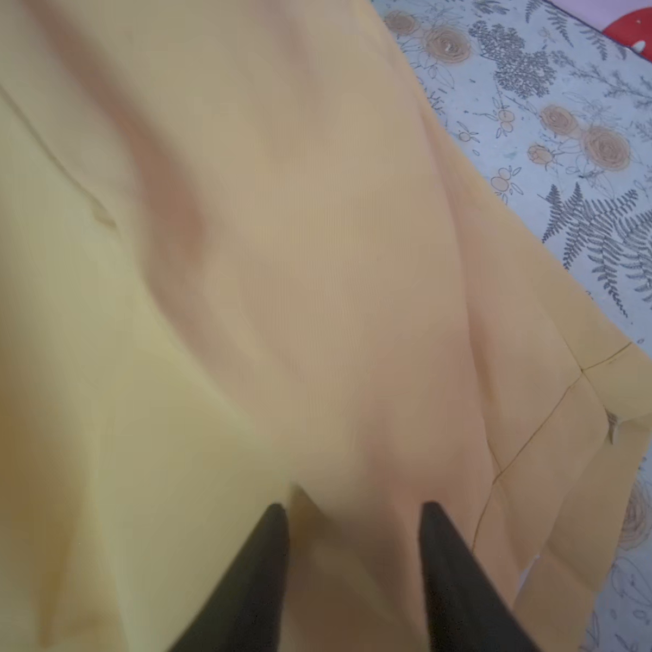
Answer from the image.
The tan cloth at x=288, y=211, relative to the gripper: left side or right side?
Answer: Left.
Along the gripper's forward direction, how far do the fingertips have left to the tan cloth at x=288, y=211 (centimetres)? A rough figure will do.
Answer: 6 cm.
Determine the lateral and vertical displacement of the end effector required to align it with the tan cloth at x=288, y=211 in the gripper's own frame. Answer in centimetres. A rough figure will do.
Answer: 2 cm left, then 6 cm up.
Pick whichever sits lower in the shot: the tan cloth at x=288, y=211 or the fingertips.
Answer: The fingertips.
